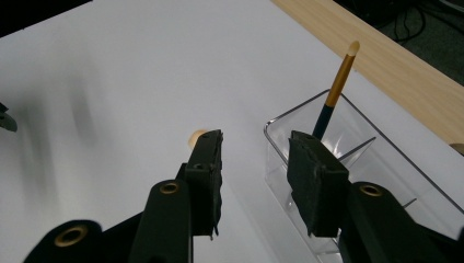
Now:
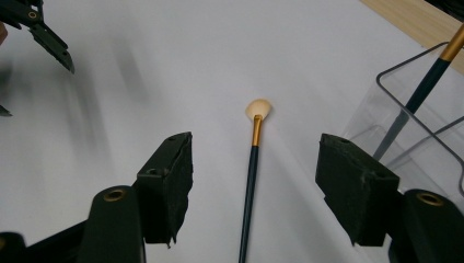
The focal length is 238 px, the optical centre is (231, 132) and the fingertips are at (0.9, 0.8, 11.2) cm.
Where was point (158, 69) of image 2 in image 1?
[109, 110]
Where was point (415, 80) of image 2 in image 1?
[307, 124]
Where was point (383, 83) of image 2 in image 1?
[270, 133]
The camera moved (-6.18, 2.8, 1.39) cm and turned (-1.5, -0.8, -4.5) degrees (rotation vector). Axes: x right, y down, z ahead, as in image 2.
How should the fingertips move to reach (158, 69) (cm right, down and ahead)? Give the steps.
Match in image 1: (109, 110)
Lens distortion: small
Corrected for the turn = (109, 110) rotated by (1.5, 0.8, 4.5) degrees = (115, 95)
Shift in x = 115 - 158 = -43 px
Pixels from centre = 115 - 231 = -116 px
Depth = (focal length × move right - pixels from centre × move ahead) / shift = (238 × (-6.18) - (-116) × 1.39) / (-43) = (-1470.84 - (-161.24)) / (-43) = -1309.6 / (-43) = 30.5 cm
Right of the camera = (x - centre x) × depth / focal length = (158 - 231) × 30.5 / 238 = -9.4 cm
Down from the camera = (y - centre y) × depth / focal length = (69 - 132) × 30.5 / 238 = -8.1 cm
Offset = (right, down, depth) - fingertips = (-9.4, -8.1, 30.5) - (0.9, 0.8, 11.2) = (-10.3, -8.9, 19.3) cm
Would the fingertips close on that exact spot? no
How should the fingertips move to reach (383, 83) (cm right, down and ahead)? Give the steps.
Match in image 1: (270, 133)
Lens distortion: small
Corrected for the turn = (270, 133) rotated by (1.5, 0.8, 4.5) degrees = (273, 130)
Shift in x = 273 - 383 = -110 px
Pixels from centre = 273 - 231 = 42 px
Depth = (focal length × move right - pixels from centre × move ahead) / shift = (238 × (-6.18) - 42 × 1.39) / (-110) = (-1470.84 - 58.38) / (-110) = -1529.22 / (-110) = 13.9 cm
Right of the camera = (x - centre x) × depth / focal length = (383 - 231) × 13.9 / 238 = 8.9 cm
Down from the camera = (y - centre y) × depth / focal length = (83 - 132) × 13.9 / 238 = -2.9 cm
Offset = (right, down, depth) - fingertips = (8.9, -2.9, 13.9) - (0.9, 0.8, 11.2) = (8.0, -3.7, 2.7) cm
Would the fingertips close on that exact spot? no
